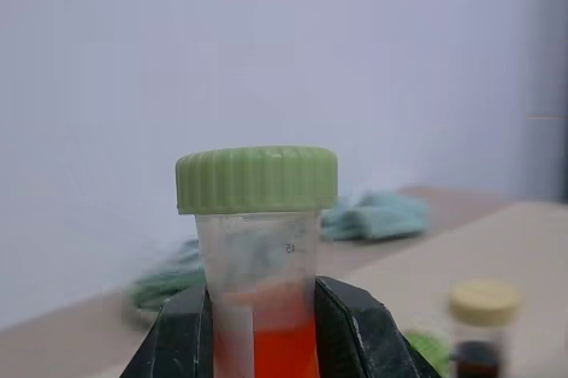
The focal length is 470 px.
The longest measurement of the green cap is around 3.2 centimetres.
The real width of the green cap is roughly 1.1 centimetres.
